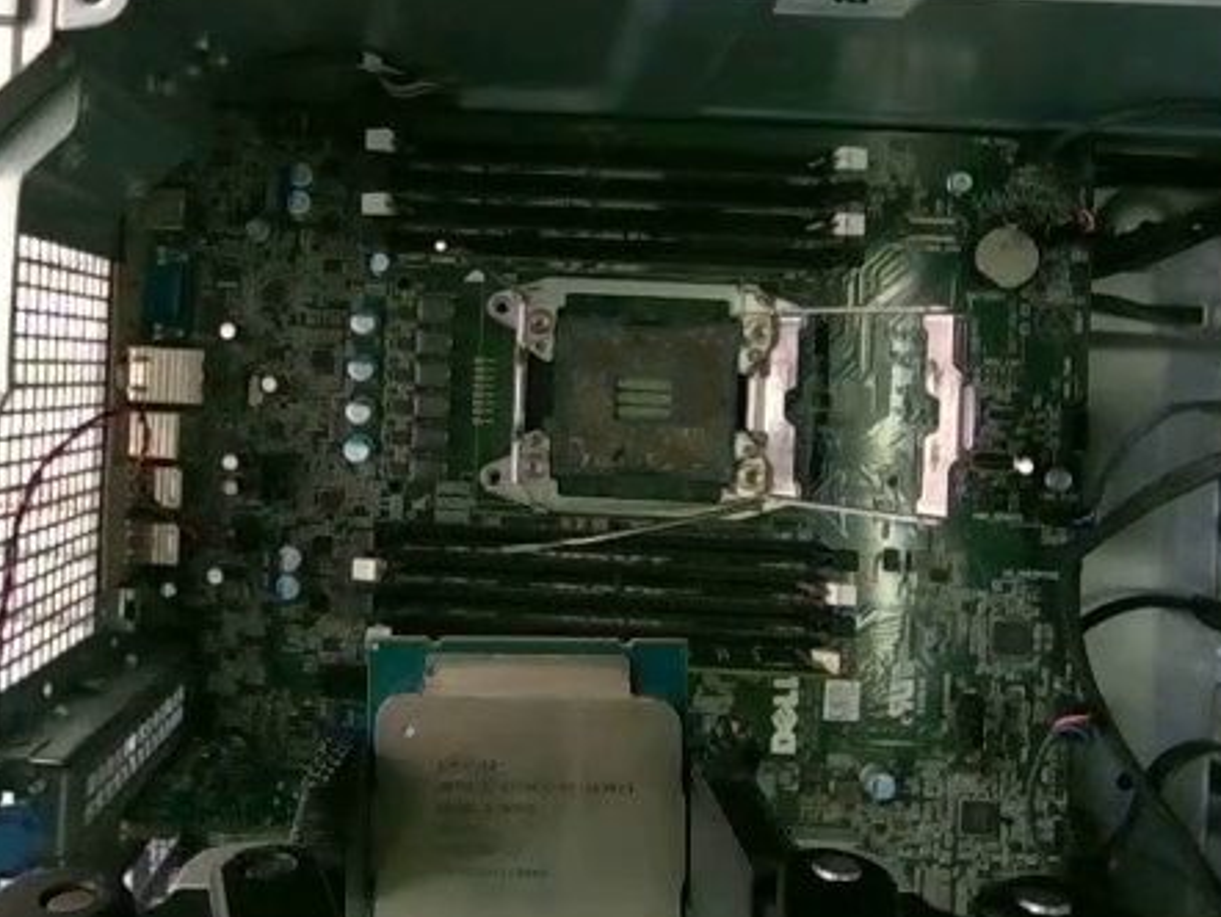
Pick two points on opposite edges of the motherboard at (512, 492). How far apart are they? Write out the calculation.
Actual size ≈ 29.3 cm
Edges: (151, 470), (1066, 528)
Apparent size = √((1066 − 151)² + (528 − 470)²) = 917 px
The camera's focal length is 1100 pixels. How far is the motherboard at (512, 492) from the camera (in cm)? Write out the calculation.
Distance = focal length × actual size ÷ apparent size = 1100 × 29.3 ÷ 917 = 35.1 cm
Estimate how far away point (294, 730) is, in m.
0.358
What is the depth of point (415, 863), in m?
0.151
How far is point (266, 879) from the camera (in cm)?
10.8
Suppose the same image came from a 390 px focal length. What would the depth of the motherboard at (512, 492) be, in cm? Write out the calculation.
Distance = focal length × actual size ÷ apparent size = 390 × 29.3 ÷ 917 = 12.5 cm
